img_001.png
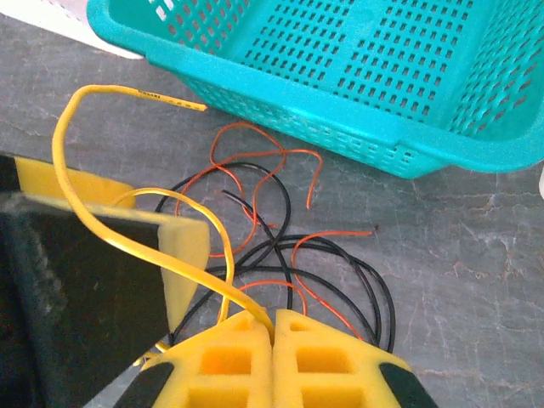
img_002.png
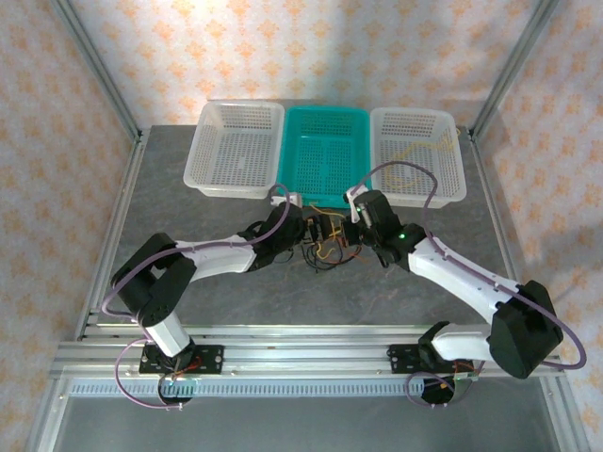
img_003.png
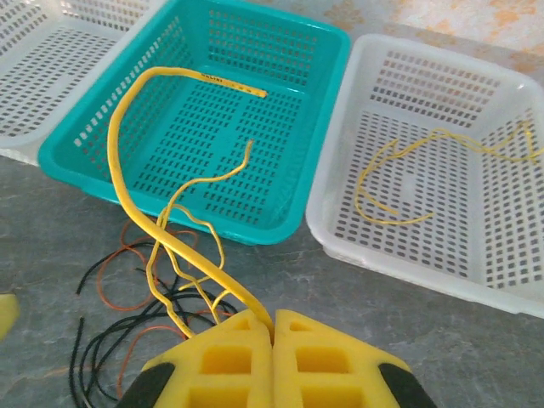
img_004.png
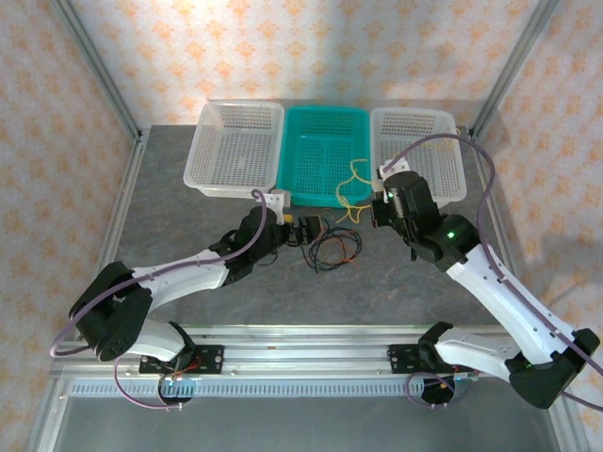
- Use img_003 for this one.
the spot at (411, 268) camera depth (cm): 29.3
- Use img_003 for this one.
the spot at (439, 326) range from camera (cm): 37.6
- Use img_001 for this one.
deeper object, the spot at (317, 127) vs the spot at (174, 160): spot at (174, 160)
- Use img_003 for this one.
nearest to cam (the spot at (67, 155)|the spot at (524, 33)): spot at (67, 155)
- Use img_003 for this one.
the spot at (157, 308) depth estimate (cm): 35.4
